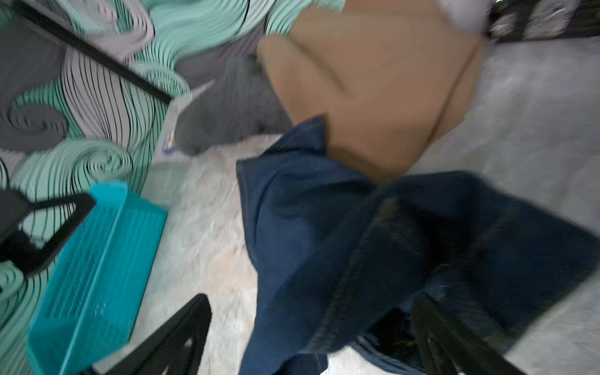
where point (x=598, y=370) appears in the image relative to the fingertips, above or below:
below
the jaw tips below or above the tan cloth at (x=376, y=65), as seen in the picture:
below
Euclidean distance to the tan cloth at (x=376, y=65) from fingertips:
31.2 centimetres
